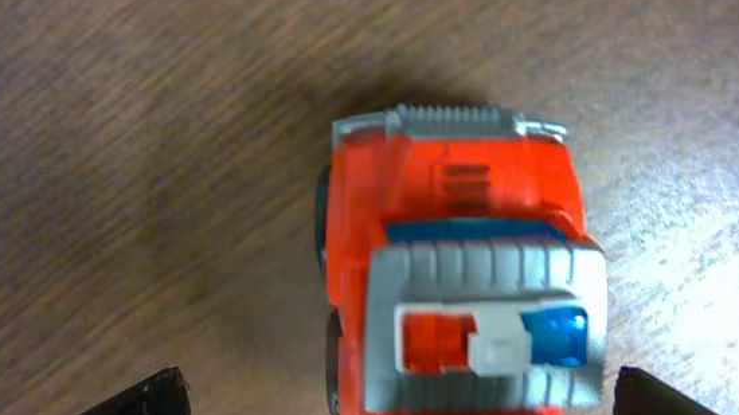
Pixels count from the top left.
<question>alignment move for the red toy car in cm?</question>
<answer>Move 1.2 cm to the right and 3.8 cm up to align with the red toy car.</answer>
